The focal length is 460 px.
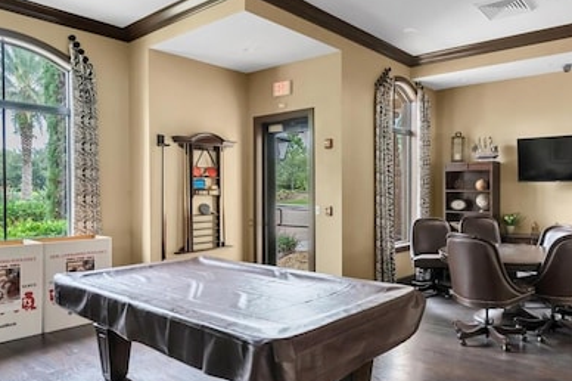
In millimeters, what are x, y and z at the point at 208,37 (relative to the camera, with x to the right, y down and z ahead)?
(-783, -1605, 5062)

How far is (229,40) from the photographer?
16.8ft

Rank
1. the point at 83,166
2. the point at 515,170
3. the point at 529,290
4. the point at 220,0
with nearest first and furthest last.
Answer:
the point at 529,290 → the point at 220,0 → the point at 83,166 → the point at 515,170

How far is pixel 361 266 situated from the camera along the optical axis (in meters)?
5.70

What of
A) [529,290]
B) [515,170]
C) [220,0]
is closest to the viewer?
[529,290]

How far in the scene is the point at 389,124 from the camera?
6.12m

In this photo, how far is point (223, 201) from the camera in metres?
6.25

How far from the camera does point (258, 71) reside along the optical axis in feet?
21.0

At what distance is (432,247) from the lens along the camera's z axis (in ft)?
19.4

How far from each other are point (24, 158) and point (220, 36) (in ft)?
7.85

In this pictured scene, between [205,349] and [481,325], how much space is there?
9.90 feet

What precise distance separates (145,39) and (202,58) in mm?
664

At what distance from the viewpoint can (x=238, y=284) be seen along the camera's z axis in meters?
3.10

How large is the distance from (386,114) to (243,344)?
186 inches

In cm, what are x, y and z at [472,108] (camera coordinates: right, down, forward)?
(289, -126, 682)

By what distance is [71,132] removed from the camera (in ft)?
17.9

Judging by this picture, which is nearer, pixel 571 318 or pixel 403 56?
pixel 571 318

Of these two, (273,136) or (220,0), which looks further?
(273,136)

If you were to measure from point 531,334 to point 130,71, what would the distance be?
208 inches

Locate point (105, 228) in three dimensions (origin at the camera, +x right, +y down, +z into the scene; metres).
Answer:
(-2.02, 0.43, 5.64)

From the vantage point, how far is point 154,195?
5.58m

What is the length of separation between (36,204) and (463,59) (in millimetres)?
5408

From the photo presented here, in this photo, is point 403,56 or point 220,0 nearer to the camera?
point 220,0
